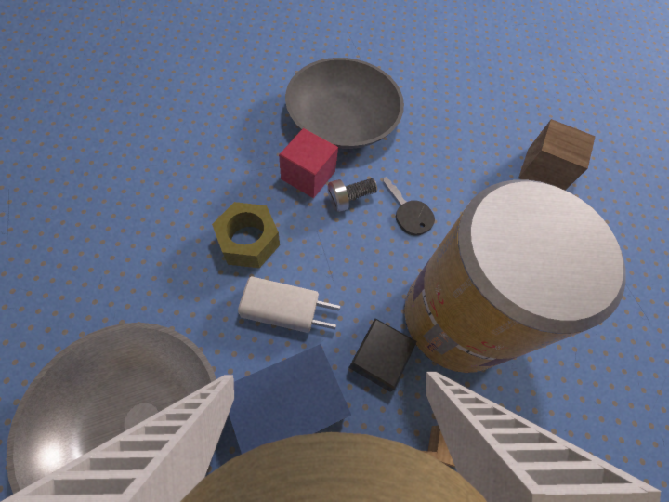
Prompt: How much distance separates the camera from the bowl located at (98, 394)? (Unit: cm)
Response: 22.9 cm, roughly.

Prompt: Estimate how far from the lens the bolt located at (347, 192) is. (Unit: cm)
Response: It's 28.7 cm away.

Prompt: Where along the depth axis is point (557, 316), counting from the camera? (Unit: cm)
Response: Roughly 15.6 cm from the viewpoint.

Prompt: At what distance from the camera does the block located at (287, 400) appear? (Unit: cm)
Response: Around 20.1 cm.

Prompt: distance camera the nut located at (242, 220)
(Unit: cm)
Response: 27.8 cm or so.

